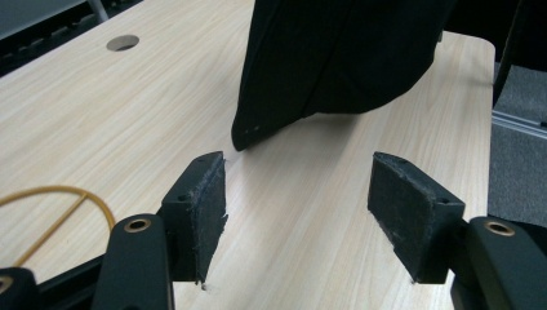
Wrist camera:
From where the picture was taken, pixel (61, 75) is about 37.8 cm away.
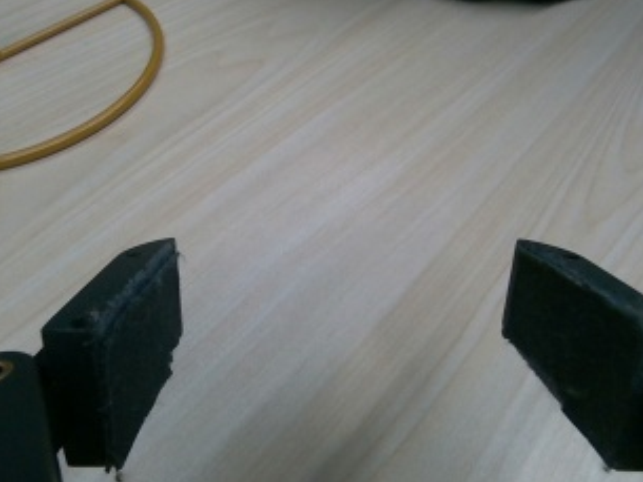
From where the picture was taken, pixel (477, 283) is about 16.5 cm away.
